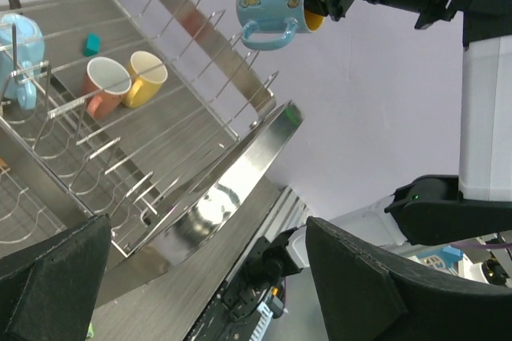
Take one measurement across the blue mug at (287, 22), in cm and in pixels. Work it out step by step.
Real size ≈ 12.0 cm
Edges: (240, 22), (321, 22)
Apparent size = 321 - 240 = 81 px
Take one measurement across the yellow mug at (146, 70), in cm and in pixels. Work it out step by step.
Real size ≈ 10.7 cm
Edges: (142, 104), (149, 53)
Apparent size = √((149 - 142)² + (104 - 53)²) = 51 px
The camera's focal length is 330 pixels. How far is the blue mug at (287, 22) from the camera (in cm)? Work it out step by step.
Distance = focal length · real size / apparent size = 330 · 12.0 / 81 = 48.9 cm
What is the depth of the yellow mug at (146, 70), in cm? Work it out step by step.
Distance = focal length · real size / apparent size = 330 · 10.7 / 51 = 69.2 cm
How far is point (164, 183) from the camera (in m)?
0.702
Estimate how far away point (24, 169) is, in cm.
18.7
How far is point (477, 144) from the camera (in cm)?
36.0
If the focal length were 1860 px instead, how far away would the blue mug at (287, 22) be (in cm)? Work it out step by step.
Distance = focal length · real size / apparent size = 1860 · 12.0 / 81 = 275.6 cm
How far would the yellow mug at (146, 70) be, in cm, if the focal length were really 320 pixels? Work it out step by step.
Distance = focal length · real size / apparent size = 320 · 10.7 / 51 = 67.1 cm
